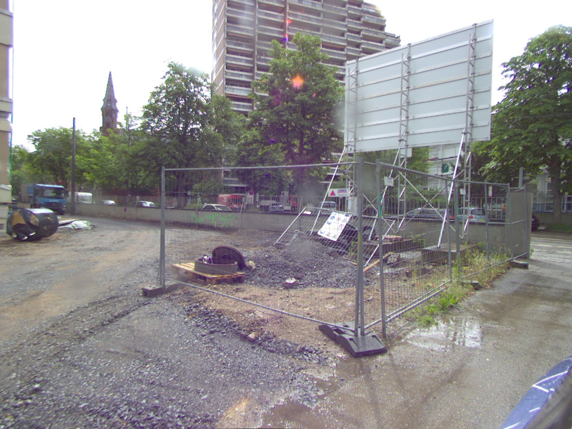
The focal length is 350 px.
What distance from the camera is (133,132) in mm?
35491

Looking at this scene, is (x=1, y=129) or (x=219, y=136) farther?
(x=219, y=136)

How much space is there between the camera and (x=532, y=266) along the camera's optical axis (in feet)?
29.8

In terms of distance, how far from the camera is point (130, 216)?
88.9 ft

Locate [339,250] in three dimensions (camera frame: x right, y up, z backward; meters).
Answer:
(1.54, -1.01, -10.49)

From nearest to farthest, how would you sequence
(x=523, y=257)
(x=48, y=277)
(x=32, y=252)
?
(x=48, y=277) → (x=32, y=252) → (x=523, y=257)

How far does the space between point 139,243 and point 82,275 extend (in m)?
6.04

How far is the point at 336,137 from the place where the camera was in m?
20.5

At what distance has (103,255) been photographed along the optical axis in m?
9.56

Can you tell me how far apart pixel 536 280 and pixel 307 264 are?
455 centimetres

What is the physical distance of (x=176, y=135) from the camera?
90.5 feet

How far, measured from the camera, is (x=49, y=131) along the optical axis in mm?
48930

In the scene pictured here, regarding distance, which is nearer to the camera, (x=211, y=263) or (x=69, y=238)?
(x=211, y=263)

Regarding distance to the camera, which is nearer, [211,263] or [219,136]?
[211,263]

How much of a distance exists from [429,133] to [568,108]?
19.2 meters

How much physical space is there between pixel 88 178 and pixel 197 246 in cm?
3069

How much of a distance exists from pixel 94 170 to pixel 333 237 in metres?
32.0

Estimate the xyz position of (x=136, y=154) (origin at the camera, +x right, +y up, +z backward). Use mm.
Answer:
(-12049, 4666, -27610)

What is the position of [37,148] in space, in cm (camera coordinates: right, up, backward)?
(-3496, 898, -4738)

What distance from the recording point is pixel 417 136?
1249cm

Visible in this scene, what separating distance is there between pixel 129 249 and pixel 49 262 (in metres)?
2.93

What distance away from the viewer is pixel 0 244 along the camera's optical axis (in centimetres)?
1078

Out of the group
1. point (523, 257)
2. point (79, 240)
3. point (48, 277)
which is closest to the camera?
point (48, 277)
